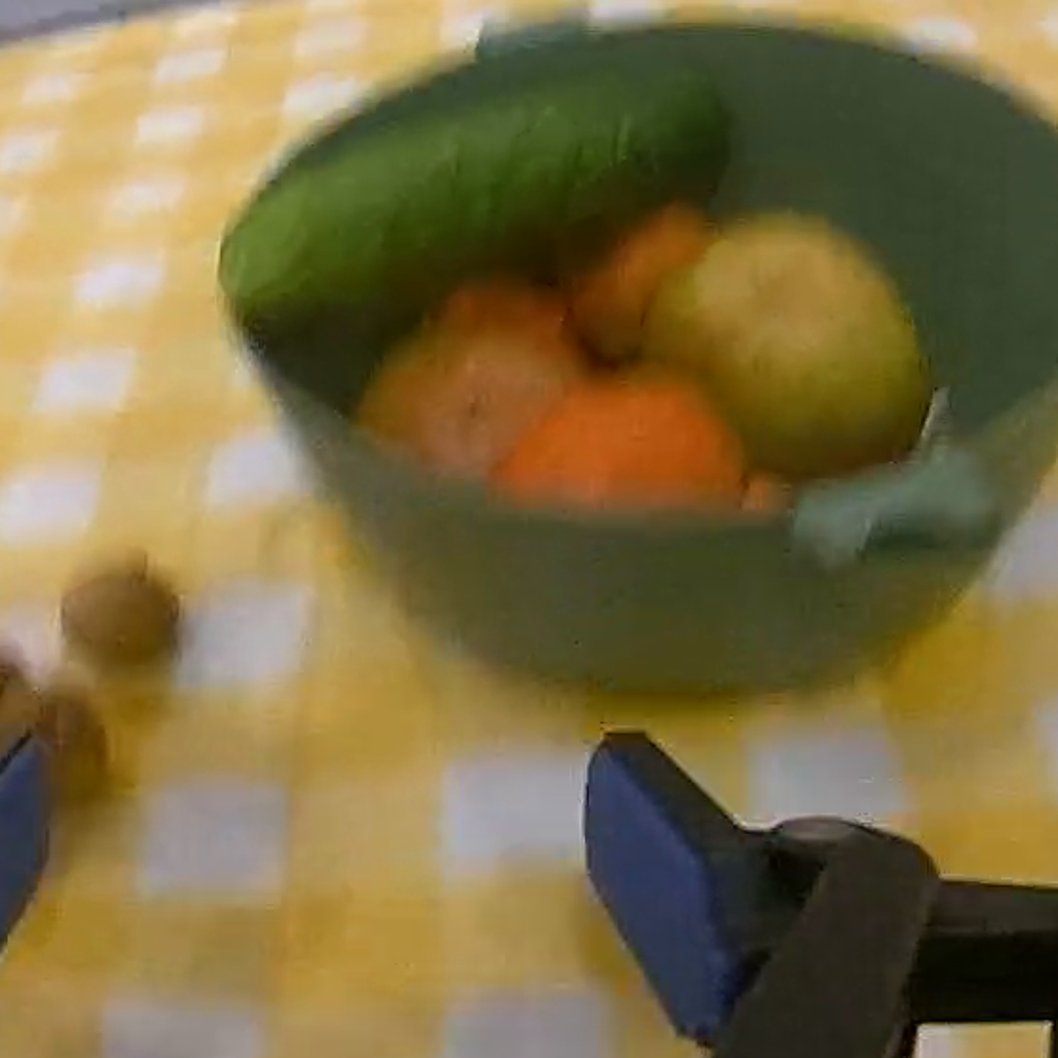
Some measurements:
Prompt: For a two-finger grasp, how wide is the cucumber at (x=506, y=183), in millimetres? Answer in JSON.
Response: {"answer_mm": 39}

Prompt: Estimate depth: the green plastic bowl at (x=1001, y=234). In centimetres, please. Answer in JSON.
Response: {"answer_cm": 31.2}

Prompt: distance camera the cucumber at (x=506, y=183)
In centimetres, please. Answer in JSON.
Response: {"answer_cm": 30.8}

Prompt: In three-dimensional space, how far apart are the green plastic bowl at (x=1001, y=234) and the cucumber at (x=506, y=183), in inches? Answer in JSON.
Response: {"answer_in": 4.8}

